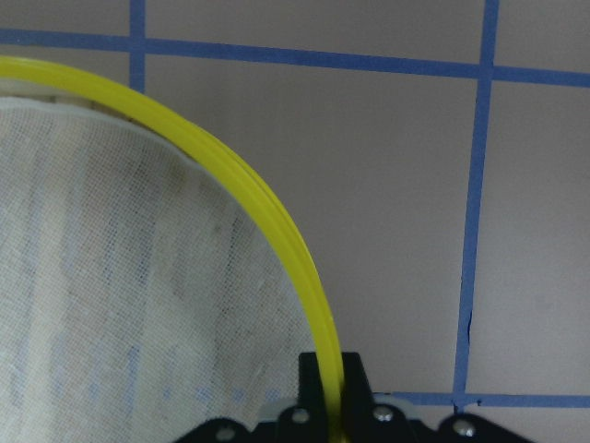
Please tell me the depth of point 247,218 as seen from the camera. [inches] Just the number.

6.1

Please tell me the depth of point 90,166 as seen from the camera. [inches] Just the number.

6.4

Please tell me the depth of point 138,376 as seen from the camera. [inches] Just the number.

7.0

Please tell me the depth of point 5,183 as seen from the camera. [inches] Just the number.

6.5

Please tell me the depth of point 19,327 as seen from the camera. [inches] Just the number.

6.9

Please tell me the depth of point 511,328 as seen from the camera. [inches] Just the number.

12.5

